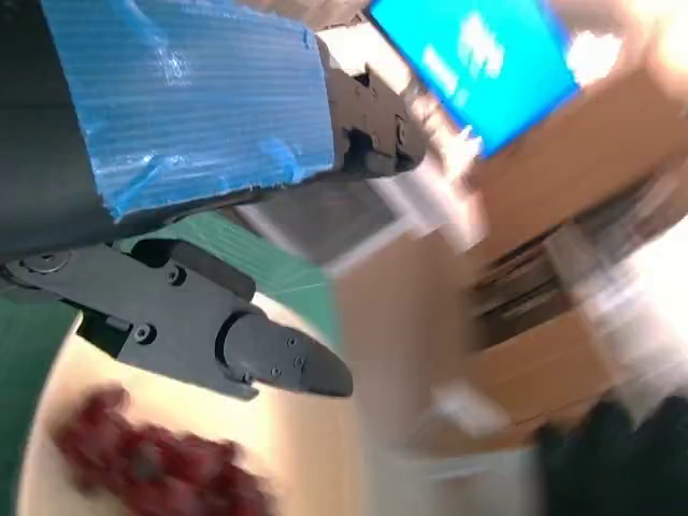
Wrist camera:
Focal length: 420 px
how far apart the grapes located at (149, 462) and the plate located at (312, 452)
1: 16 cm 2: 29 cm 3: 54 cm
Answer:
1
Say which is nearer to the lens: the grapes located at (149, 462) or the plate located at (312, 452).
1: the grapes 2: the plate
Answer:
1
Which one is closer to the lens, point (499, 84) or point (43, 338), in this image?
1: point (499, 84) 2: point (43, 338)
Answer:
2
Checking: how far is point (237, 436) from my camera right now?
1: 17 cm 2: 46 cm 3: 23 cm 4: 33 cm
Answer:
4
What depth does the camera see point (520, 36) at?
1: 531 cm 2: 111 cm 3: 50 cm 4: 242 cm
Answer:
2
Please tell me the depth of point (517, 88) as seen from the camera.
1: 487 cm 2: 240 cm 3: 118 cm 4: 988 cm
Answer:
3
